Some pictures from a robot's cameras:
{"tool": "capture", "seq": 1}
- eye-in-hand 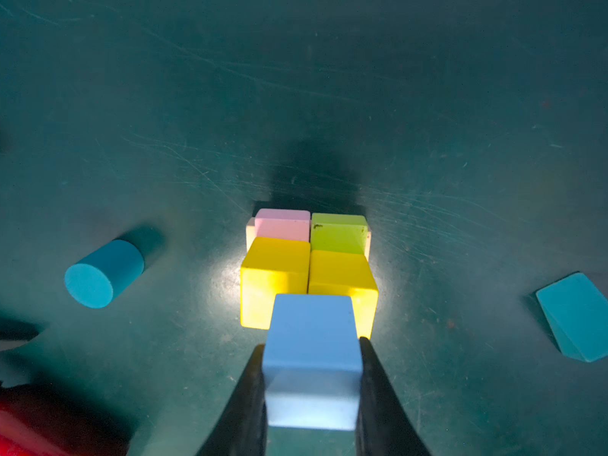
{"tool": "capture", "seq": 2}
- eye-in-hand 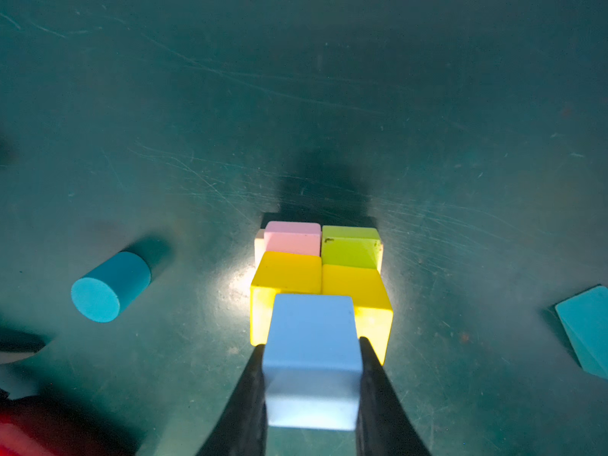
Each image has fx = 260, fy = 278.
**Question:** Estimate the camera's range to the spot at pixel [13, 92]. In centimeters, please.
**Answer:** 14.4cm

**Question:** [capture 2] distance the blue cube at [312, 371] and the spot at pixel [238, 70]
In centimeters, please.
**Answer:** 13.6cm

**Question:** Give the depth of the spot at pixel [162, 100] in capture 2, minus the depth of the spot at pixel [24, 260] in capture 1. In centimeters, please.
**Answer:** -5.0cm

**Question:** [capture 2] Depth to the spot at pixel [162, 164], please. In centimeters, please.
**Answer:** 15.3cm

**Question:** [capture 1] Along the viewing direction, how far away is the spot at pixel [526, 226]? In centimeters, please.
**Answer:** 15.9cm

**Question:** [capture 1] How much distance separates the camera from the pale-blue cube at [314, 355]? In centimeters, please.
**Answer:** 7.4cm

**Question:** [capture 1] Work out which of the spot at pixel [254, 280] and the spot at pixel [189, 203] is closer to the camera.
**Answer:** the spot at pixel [254, 280]

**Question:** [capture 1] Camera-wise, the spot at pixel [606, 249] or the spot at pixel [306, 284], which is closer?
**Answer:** the spot at pixel [306, 284]

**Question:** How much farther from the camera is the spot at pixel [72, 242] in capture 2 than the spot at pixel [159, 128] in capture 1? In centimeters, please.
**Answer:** 2.8cm

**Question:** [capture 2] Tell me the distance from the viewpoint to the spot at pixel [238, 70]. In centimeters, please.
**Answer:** 13.2cm

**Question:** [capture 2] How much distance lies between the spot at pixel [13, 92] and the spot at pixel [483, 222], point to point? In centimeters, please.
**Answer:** 28.7cm

